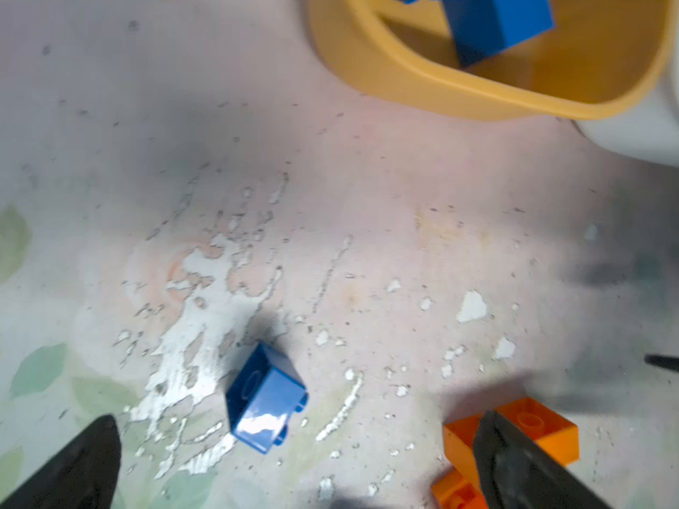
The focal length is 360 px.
<question>Looking at the front of a transparency of this image, is the blue block seen at (267,395) on the left or right of the blue lego seen at (498,9)?</question>
<answer>left</answer>
<question>From which side should air be blown at the yellow plastic tub seen at (585,71) to move it away from the photo's middle, left or right?</question>
<answer>left</answer>
<question>In a pixel editor, which arrow, left or right, would you hold to drag a marker placed on the blue lego seen at (498,9) over to the blue block seen at (267,395)?</question>
<answer>left</answer>
